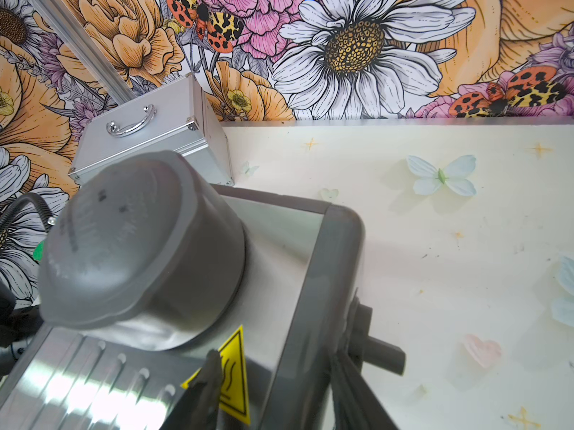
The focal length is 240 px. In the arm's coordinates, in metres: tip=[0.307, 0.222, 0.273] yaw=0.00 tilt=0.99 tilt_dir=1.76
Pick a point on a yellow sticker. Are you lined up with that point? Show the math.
Yellow sticker: pixel (233, 372)
Where the gripper would land, going straight down: (278, 362)
Error right in the picture ≈ -0.018 m
Error up in the picture ≈ -0.003 m
Picture right, in the arm's axes = (cos(yaw), sin(yaw)) = (cos(0.00), sin(0.00)) = (1.000, 0.000)
Picture up, in the arm's axes = (-sin(yaw), cos(yaw)) = (0.000, 1.000)
Move = error right × picture right + error up × picture up = -0.018 × (1.000, 0.000) + (-0.003) × (0.000, 1.000) = (-0.018, -0.003) m
Goal = tip + move = (0.307, 0.222) + (-0.018, -0.003) = (0.289, 0.219) m
Length of the move = √((-0.018)² + (-0.003)²) = 0.018 m
Lined up (within 0.02 m)? 0.018 < 0.02, so yes
